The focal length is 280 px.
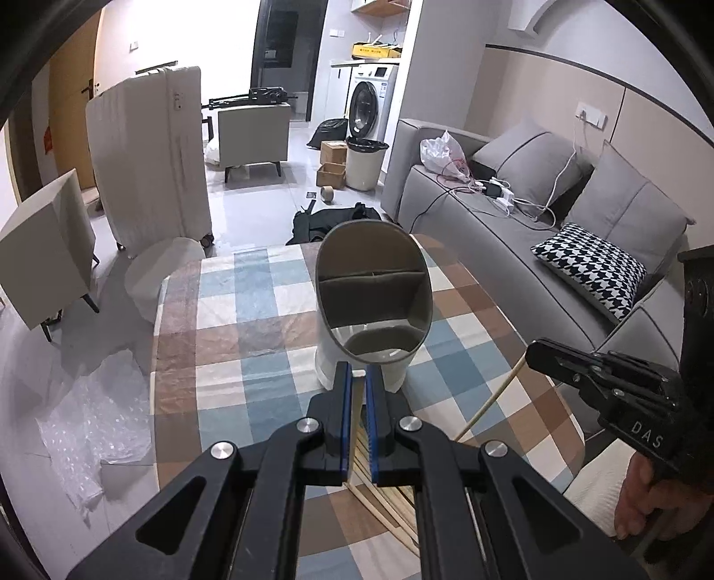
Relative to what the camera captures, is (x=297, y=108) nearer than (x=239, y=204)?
No

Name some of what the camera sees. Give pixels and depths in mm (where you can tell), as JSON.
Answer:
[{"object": "grey sofa", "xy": [513, 214], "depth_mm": 825}, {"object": "white utensil holder", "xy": [373, 308], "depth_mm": 270}, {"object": "worktop", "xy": [250, 321], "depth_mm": 376}, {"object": "chopstick", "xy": [491, 397]}]

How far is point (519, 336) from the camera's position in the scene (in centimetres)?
43.5

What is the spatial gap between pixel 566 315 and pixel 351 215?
2.913 feet

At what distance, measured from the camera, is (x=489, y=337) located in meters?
0.424

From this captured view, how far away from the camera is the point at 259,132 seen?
1.308 metres

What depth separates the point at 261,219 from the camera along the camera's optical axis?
1.215 metres

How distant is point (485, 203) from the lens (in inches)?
32.99

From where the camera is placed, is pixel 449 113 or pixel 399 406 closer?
pixel 399 406

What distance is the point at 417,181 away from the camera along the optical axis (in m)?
1.015

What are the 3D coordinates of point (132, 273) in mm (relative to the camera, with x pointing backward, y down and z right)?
(-613, -92, -667)

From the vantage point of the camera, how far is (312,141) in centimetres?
204.7

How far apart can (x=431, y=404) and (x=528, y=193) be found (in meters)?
0.944

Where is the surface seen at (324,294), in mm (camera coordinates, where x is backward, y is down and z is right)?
(-244, -9, -29)

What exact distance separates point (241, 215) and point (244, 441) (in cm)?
121.6

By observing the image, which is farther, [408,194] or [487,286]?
[408,194]

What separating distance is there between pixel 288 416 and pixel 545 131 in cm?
139.1

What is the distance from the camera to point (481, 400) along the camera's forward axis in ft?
1.110
